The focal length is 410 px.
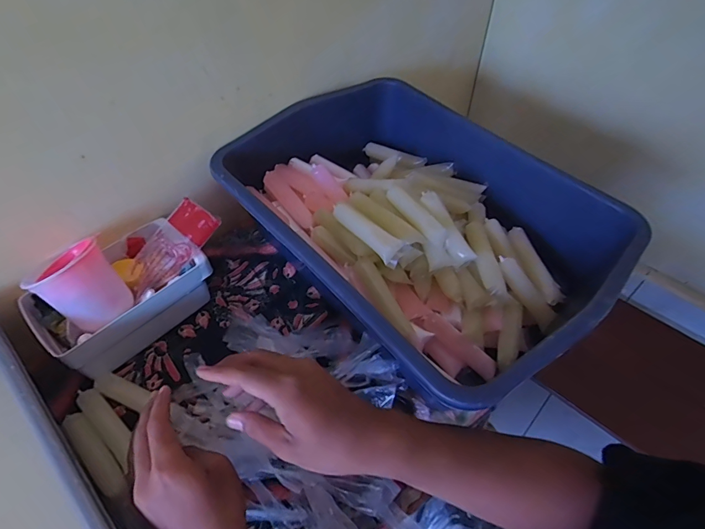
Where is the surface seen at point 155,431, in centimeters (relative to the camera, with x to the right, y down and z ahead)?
(-17.1, 14.4, 35.6)

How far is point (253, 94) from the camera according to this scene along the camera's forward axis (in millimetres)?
576

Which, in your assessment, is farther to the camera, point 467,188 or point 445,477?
point 467,188

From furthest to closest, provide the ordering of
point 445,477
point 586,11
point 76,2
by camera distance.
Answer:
point 586,11, point 76,2, point 445,477

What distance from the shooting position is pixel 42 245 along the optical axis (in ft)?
1.518

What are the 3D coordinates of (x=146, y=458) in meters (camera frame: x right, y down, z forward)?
(-0.172, 0.162, 0.344)

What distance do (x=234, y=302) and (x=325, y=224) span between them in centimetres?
17.0

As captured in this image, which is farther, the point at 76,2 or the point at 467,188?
the point at 467,188

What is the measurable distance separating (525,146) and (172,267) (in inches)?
38.05

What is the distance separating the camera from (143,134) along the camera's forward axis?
0.506 metres

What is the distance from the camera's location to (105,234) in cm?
51.2

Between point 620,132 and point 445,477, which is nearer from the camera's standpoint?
point 445,477

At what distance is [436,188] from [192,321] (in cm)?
39.8

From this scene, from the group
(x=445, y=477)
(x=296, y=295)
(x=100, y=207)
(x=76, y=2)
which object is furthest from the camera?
(x=296, y=295)

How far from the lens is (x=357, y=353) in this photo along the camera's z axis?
520 millimetres

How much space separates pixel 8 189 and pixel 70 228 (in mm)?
72

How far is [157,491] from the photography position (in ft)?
1.074

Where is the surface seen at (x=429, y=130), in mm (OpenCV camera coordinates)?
(121, -212, 651)

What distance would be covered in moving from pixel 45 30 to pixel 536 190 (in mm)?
596

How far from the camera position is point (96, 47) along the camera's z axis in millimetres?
442

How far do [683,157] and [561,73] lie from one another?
0.999 ft

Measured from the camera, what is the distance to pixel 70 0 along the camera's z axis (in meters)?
0.414

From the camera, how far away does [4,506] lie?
0.417m
